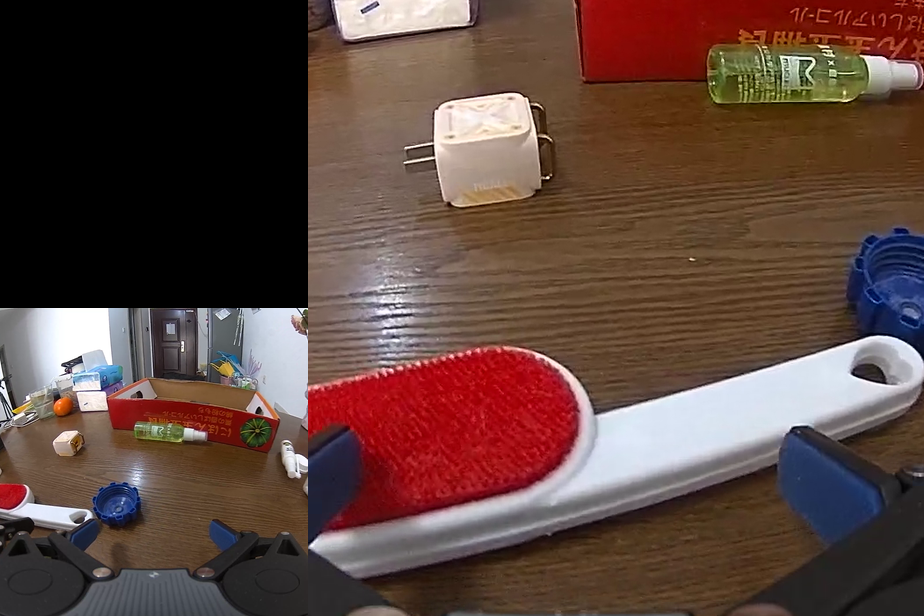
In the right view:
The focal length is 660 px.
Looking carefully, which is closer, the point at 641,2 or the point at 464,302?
the point at 464,302

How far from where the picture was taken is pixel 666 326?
228 millimetres

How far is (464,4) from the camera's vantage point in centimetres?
41.6

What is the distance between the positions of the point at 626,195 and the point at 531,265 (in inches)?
2.34

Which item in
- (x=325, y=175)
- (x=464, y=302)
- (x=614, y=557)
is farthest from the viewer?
(x=325, y=175)

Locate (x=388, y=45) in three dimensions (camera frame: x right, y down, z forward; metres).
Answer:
(-0.157, -0.182, 0.411)

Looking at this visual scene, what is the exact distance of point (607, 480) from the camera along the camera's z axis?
0.161 m

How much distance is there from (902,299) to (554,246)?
13.4 cm

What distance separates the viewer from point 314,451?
0.384 feet

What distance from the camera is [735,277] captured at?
24.5cm

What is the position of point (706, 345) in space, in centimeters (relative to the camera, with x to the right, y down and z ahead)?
(3.1, 1.3, 22.2)

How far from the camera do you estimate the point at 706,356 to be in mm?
217

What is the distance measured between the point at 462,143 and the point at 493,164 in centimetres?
1.6

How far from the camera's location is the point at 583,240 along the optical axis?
0.259 m

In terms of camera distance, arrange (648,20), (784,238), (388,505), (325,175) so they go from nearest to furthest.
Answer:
1. (388,505)
2. (784,238)
3. (325,175)
4. (648,20)

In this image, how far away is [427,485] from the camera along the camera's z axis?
0.490ft

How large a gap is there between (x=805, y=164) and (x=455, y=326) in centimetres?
18.2

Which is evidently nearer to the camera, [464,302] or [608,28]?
[464,302]

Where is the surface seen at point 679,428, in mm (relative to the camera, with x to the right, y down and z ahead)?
(17, 32, 174)

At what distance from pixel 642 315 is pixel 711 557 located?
3.65 inches

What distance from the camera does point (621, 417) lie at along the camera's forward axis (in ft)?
0.576

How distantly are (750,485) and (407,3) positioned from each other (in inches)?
15.26

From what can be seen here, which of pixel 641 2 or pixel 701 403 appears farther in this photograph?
pixel 641 2
